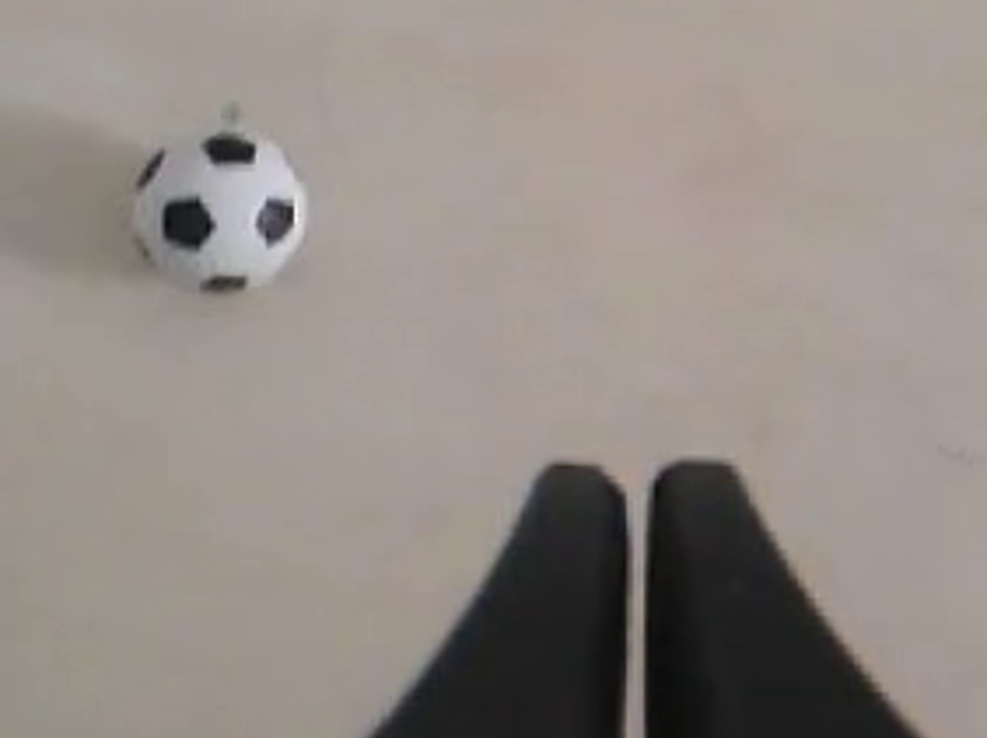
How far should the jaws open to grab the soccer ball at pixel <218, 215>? ~0.03m
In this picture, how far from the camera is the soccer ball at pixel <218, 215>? ~0.35m
